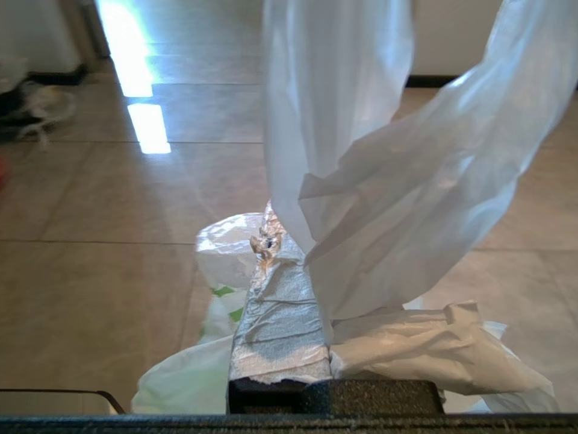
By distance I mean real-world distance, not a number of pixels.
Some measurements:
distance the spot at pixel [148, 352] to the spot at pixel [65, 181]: 629 mm
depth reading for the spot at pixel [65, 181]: 1114 mm
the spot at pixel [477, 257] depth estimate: 967 mm
